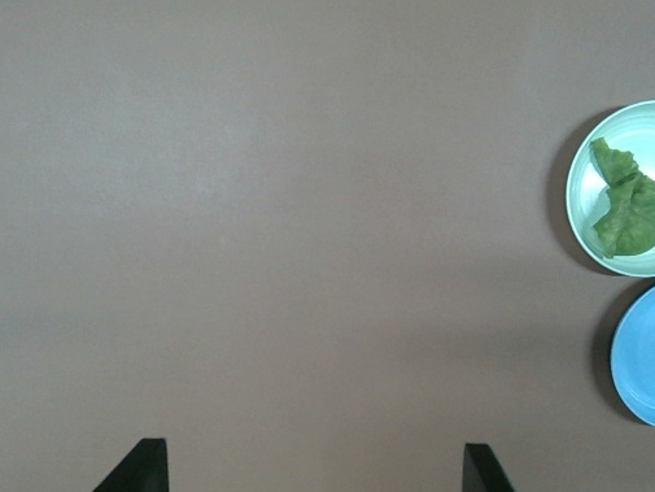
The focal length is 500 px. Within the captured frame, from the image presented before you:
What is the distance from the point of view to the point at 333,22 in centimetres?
57.2

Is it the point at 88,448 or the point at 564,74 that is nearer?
the point at 564,74

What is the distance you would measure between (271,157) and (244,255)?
0.384 ft

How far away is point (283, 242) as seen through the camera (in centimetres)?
59.5

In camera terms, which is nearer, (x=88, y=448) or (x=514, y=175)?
(x=514, y=175)

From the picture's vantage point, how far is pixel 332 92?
1.900ft

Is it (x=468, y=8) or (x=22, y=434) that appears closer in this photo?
(x=468, y=8)

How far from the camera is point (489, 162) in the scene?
0.582 metres

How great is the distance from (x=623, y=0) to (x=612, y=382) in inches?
17.59

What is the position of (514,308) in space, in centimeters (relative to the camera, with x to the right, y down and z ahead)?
(22.6, 7.5, 59.6)

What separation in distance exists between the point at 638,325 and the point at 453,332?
0.225m

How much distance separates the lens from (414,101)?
578mm

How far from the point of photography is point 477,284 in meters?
0.595

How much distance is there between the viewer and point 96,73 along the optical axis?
58.3 cm

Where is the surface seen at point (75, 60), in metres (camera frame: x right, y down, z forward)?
(-0.280, -0.206, 0.582)

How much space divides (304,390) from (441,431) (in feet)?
0.591

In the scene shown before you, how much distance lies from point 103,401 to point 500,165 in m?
0.557

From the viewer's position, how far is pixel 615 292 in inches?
23.30

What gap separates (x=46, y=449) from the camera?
62.3 cm

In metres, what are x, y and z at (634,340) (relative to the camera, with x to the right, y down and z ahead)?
(0.374, 0.115, 0.587)

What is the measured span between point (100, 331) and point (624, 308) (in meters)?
0.637
